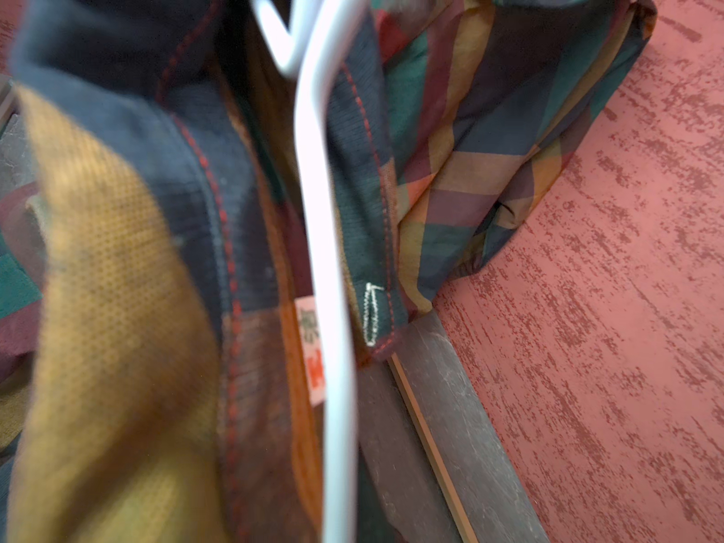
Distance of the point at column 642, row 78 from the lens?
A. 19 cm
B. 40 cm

B

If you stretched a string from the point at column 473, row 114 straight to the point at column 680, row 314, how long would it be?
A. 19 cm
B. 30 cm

B

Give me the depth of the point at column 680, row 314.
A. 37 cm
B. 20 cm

A

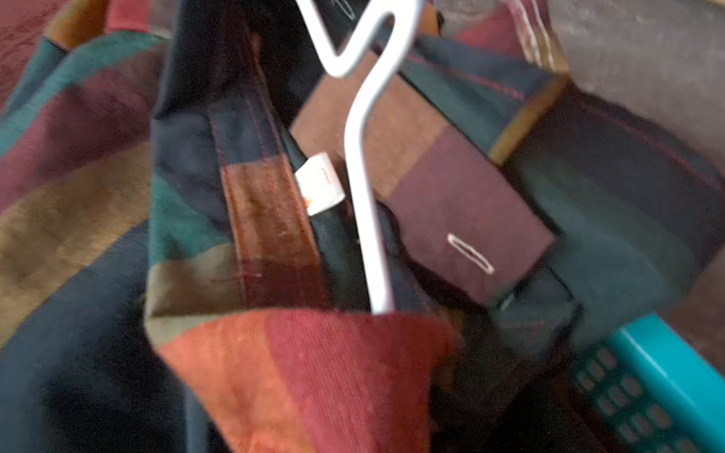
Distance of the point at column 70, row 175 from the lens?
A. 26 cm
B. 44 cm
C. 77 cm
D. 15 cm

D

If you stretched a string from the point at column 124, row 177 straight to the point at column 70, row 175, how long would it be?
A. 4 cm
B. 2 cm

B

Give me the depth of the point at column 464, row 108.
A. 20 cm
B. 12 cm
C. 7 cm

B

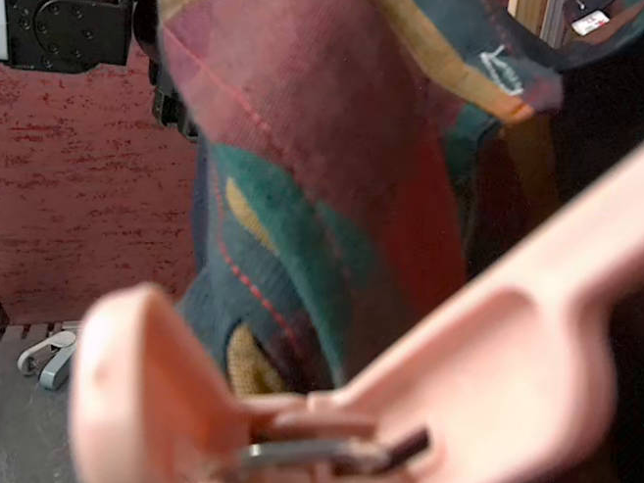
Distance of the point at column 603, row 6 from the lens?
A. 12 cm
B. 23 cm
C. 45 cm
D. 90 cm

C

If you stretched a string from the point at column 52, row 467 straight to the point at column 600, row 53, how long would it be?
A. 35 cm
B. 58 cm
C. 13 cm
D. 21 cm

B

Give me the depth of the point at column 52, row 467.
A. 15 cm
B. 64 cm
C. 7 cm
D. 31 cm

B

